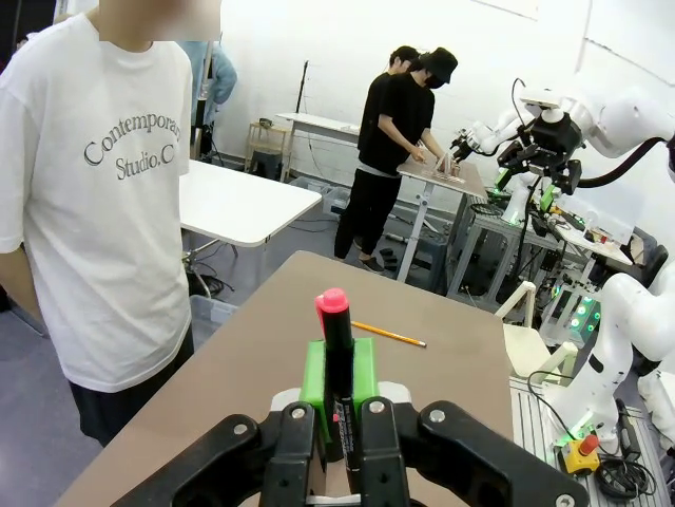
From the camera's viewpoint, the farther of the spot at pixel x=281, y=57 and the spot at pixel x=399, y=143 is the spot at pixel x=281, y=57.
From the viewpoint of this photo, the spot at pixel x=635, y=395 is 2.2 m away.
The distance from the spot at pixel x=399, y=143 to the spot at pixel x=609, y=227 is 1.5 m.
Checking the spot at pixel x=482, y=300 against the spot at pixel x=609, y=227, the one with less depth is the spot at pixel x=609, y=227.
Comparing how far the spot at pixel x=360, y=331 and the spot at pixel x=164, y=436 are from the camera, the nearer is the spot at pixel x=164, y=436.
